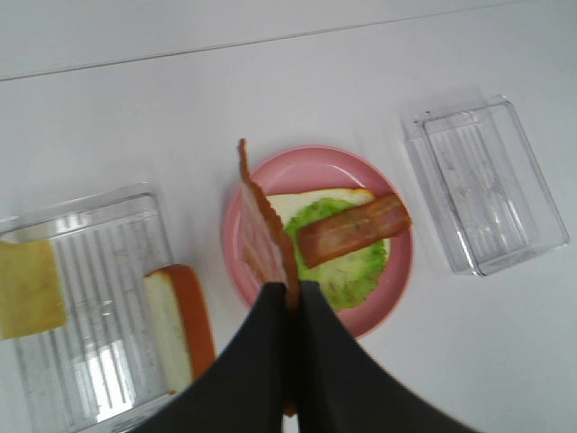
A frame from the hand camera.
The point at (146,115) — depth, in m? Close to 0.475 m.
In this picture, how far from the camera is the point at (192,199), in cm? That's 46.5 cm.
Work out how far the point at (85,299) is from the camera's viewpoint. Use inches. 16.4 in.
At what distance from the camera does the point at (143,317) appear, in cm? I'd say 42.6 cm.
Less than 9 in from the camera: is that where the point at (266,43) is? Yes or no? No.
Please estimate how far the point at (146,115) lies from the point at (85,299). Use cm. Approximately 19.5 cm.
